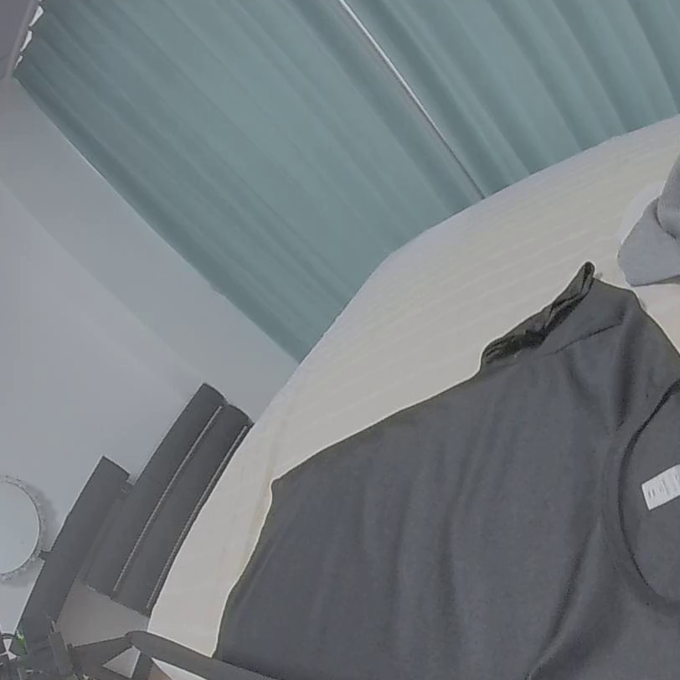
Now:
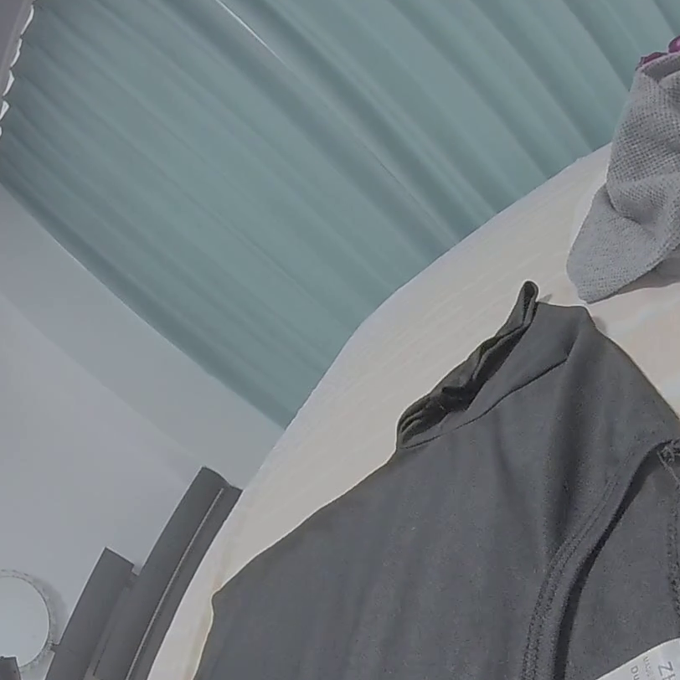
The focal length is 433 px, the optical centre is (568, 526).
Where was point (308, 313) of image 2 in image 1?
[327, 243]
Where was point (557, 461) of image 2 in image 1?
[617, 384]
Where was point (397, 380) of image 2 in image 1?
[460, 318]
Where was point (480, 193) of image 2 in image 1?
[514, 151]
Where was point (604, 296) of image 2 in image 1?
[644, 283]
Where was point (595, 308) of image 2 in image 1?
[639, 292]
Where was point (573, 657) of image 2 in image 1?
[630, 476]
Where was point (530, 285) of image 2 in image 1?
[589, 265]
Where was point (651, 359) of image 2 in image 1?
[675, 333]
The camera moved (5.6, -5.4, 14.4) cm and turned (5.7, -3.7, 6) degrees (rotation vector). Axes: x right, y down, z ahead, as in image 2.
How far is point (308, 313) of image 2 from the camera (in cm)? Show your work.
Match in image 1: (327, 243)
Lens distortion: too large to triangulate
Depth by eye: about 164.9 cm
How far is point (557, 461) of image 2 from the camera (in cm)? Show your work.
Match in image 1: (617, 384)
Lens distortion: small
With the camera's turn undone = (617, 384) rotated by (-5.7, 3.7, -6) degrees = (631, 424)
Disparity in x = 631 - 557 = 74 px
Pixels from centre = 631 - 568 = 63 px
Depth = (focal length * move right - pixels from centre * move ahead) / disparity = (433 * 5.6 - 63 * 14.4) / 74 = (2424.8 - 907.2) / 74 = 1517.6 / 74 = 20.5 cm
